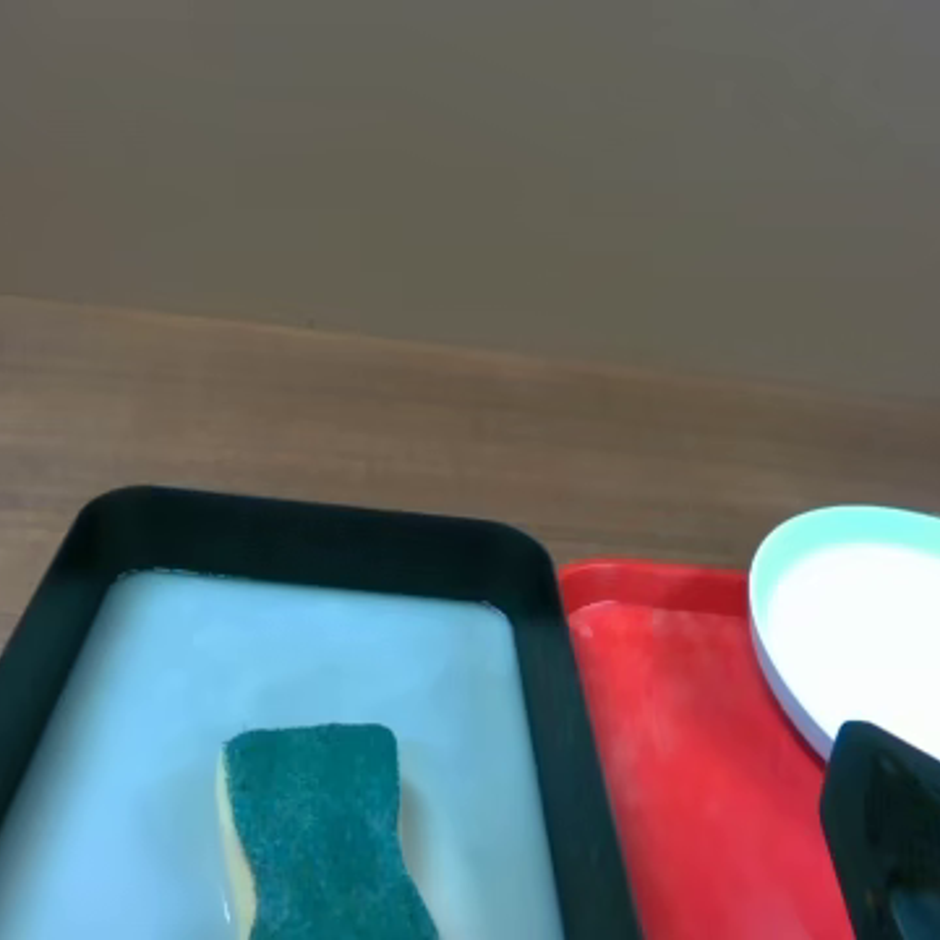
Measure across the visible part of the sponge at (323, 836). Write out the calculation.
True span ≈ 4.8 cm
Opposite edges: (226, 845), (395, 830)
Apparent span = √((395 - 226)² + (845 - 830)²) = 170 px
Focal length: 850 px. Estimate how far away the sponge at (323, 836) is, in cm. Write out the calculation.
Depth = focal length × true span / apparent span = 850 × 4.8 / 170 = 24.0 cm
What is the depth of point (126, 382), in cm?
50.3
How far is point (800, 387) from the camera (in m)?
0.627
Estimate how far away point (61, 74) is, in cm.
51.3
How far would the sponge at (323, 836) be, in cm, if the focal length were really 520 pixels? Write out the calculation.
Depth = focal length × true span / apparent span = 520 × 4.8 / 170 = 14.7 cm
